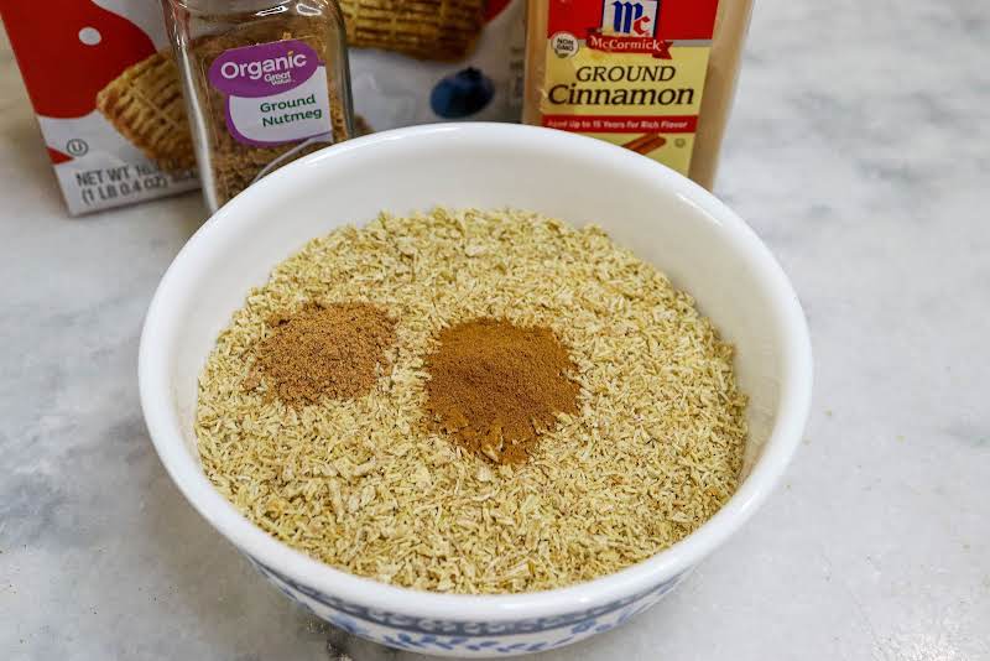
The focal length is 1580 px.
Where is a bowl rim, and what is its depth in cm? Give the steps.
Location: (474, 603)
Edges: (142, 410), (806, 400)
Apparent size = sqrt((806 - 142)^2 + (410 - 400)^2) = 664 px
Actual size ≈ 17.2 cm
Distance from the camera = focal length * actual size / apparent size = 1580 * 17.2 / 664 = 40.9 cm
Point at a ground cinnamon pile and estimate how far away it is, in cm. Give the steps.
Location: (499, 386)
Edges: (430, 379), (577, 395)
Apparent size = sqrt((577 - 430)^2 + (395 - 379)^2) = 148 px
Actual size ≈ 4.3 cm
Distance from the camera = focal length * actual size / apparent size = 1580 * 4.3 / 148 = 45.9 cm
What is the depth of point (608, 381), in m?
0.462
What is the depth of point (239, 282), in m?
0.482
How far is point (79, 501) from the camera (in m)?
0.471
